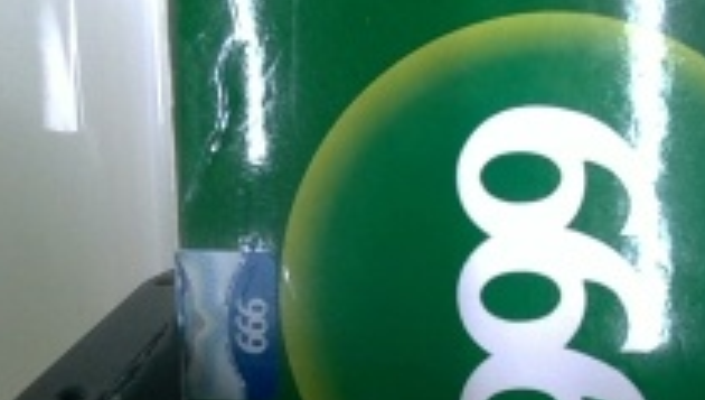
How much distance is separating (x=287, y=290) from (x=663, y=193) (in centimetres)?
4.1

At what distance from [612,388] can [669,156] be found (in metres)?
0.025

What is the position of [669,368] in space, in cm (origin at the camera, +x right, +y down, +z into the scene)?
(3.3, 1.8, 7.2)

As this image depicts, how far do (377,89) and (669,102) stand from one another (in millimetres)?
30

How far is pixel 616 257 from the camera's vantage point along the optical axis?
0.239 ft

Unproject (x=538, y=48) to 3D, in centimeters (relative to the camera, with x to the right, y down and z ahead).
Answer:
(1.9, -1.6, 7.4)

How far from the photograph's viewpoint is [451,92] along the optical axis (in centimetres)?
7.6

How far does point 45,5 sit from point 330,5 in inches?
5.32

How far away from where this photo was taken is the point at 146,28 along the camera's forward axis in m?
0.190

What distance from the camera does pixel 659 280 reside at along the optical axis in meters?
0.072

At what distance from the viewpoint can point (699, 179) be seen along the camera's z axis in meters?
0.072

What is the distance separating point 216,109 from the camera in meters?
0.080

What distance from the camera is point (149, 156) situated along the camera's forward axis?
0.623 feet

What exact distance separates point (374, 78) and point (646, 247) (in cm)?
3.3

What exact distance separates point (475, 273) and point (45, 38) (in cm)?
15.0

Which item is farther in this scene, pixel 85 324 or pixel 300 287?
pixel 85 324

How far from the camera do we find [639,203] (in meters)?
0.073

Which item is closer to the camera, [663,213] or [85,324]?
[663,213]

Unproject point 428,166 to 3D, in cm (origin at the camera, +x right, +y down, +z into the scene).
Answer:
(0.8, -0.3, 7.6)

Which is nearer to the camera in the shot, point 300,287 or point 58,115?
point 300,287

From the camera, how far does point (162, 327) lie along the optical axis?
0.079m
